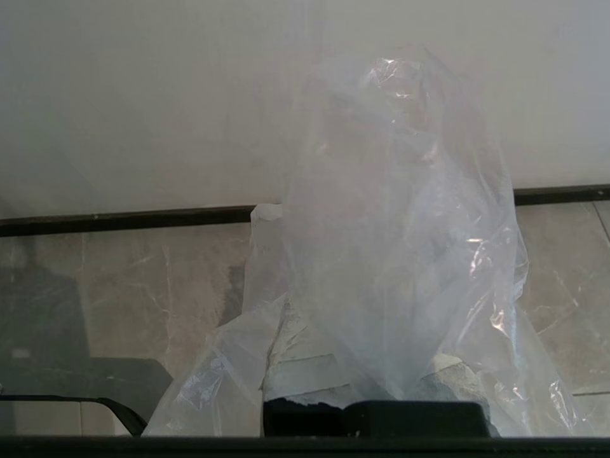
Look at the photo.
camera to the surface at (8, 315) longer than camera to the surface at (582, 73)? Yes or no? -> yes
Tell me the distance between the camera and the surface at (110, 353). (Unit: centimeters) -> 70.3 cm
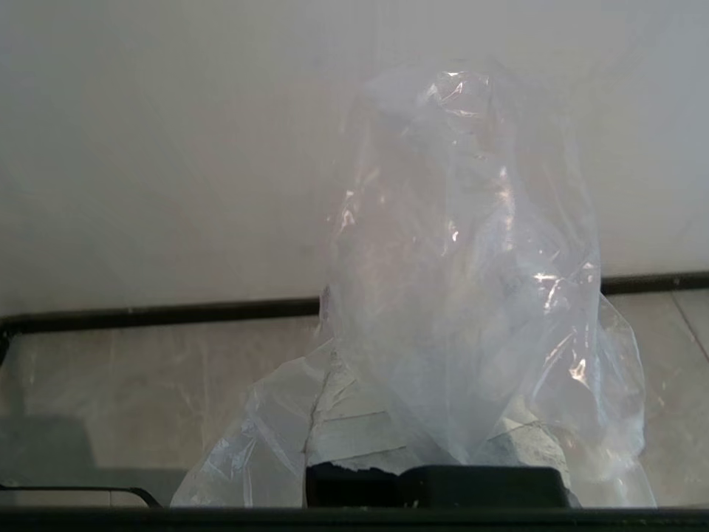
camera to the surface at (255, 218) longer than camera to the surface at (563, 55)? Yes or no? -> yes
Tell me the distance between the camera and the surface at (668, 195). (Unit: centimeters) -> 71.3 cm
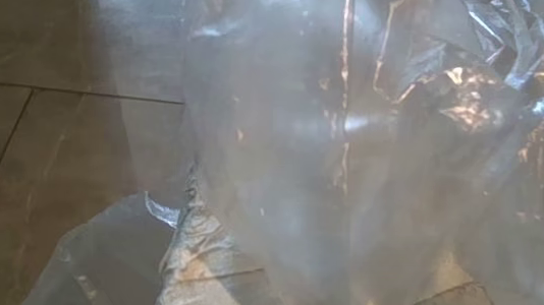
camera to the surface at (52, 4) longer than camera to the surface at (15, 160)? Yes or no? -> yes
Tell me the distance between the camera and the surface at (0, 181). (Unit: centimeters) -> 90.1 cm
